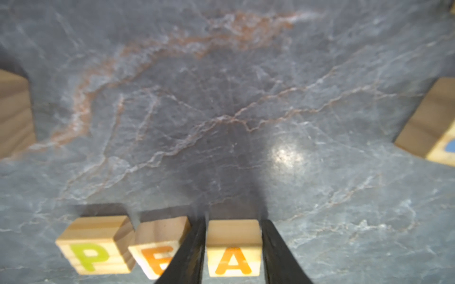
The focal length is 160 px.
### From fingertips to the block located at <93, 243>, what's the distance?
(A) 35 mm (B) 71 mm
(B)

